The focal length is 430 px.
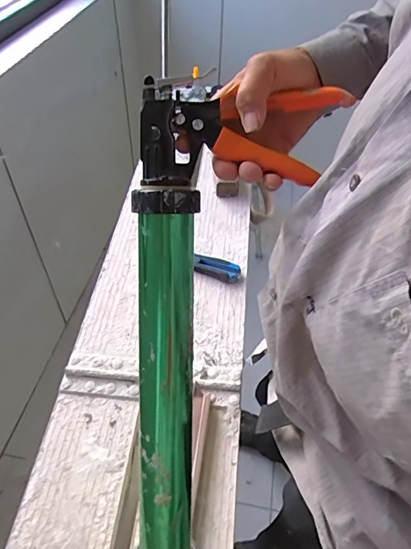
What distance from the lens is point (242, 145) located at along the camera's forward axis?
376mm

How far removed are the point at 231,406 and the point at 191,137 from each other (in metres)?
0.402

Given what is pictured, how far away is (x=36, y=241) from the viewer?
53.25 inches

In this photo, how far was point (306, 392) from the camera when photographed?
352mm

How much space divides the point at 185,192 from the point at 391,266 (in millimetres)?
200

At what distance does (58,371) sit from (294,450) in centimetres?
129.8

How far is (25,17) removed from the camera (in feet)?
3.998

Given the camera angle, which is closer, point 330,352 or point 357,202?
point 357,202

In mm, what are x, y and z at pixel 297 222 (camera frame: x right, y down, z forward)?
(77, -44, 353)

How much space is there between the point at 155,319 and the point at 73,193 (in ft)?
3.964

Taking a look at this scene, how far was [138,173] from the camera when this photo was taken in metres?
0.951

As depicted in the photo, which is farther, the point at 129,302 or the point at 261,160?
the point at 129,302

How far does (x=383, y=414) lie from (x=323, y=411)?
0.306 feet

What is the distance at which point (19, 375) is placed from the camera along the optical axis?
1493 millimetres

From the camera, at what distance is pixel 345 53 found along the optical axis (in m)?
0.395

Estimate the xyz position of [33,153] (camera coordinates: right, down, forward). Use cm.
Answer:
(-53.9, -38.1, 132.2)

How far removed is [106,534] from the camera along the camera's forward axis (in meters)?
0.543

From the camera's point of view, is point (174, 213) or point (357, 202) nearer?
point (357, 202)

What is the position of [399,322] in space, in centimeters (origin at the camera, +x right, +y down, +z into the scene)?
(10.1, 2.4, 22.3)

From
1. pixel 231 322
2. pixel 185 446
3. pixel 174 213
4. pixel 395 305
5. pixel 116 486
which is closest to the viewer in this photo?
pixel 395 305

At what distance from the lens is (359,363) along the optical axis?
10.42 inches

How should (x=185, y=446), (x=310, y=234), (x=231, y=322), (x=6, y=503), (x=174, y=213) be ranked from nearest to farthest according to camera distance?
(x=310, y=234) → (x=174, y=213) → (x=185, y=446) → (x=231, y=322) → (x=6, y=503)

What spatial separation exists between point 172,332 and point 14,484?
1076mm
